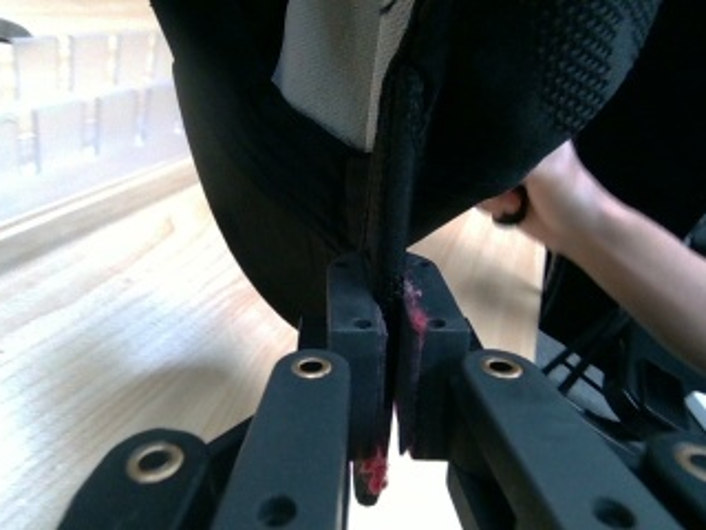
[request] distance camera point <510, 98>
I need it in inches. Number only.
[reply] 3.1
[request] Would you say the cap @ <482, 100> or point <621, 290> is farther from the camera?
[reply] point <621, 290>
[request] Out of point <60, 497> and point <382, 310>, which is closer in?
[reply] point <382, 310>
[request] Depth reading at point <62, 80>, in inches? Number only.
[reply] 12.1
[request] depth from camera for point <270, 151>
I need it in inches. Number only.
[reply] 4.7
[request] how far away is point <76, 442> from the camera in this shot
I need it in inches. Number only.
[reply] 7.4
